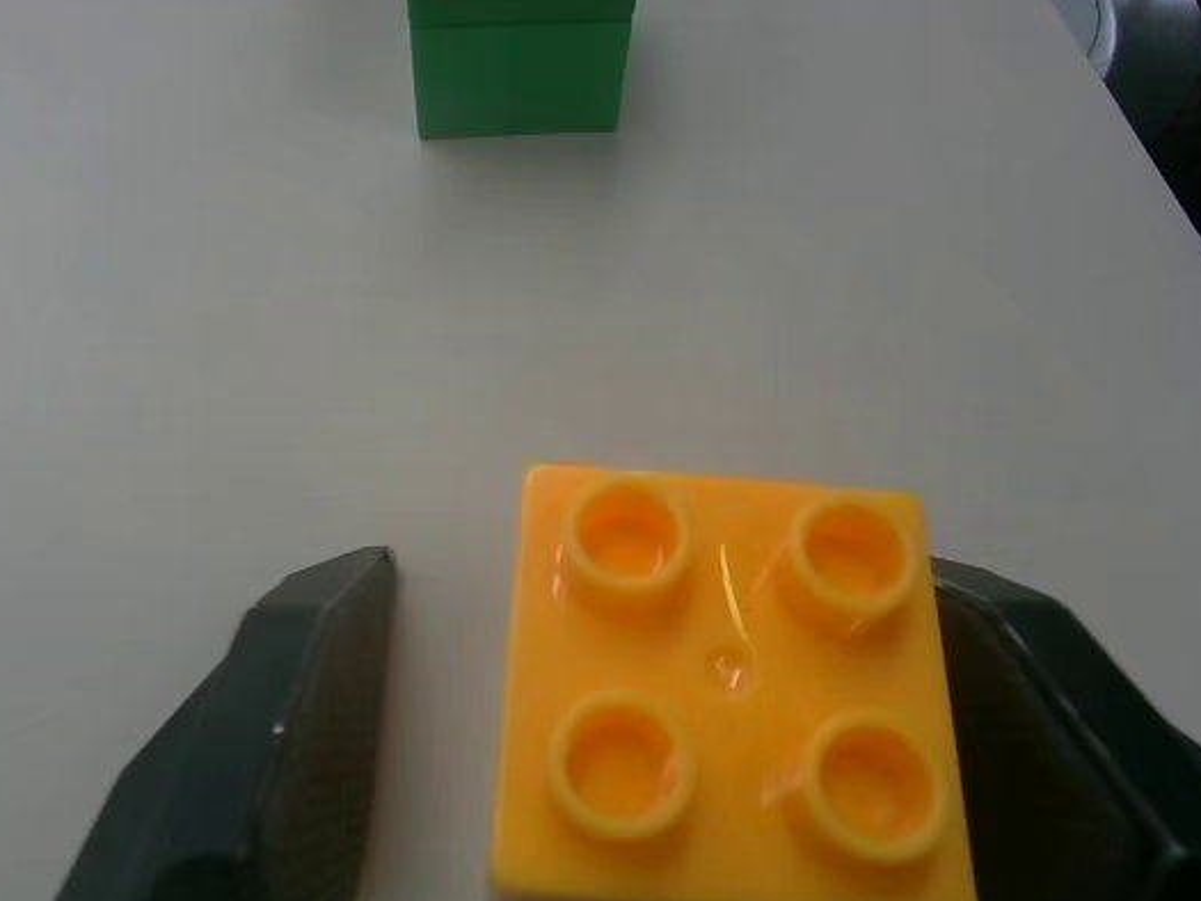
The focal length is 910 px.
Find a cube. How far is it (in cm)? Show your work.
Pixel: (728, 691)
Endpoints: (506, 685), (951, 720)
Span in pixels = √((951 − 506)² + (720 − 685)²) = 446 px
Real span ≈ 3.5 cm
Distance = focal length × real span ÷ span in pixels = 910 × 3.5 ÷ 446 = 7.1 cm
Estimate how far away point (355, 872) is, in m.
0.078
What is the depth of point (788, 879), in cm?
6.7
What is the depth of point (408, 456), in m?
0.112
